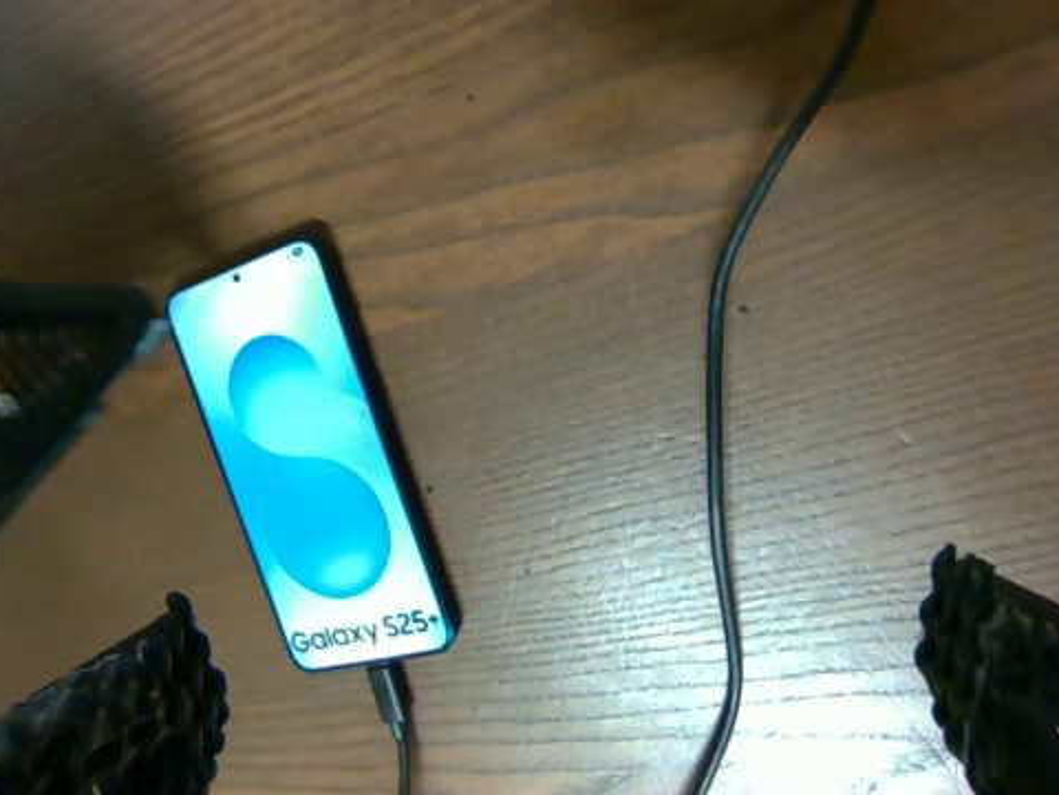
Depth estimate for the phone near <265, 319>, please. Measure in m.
0.258 m
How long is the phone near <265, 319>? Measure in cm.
15.8 cm
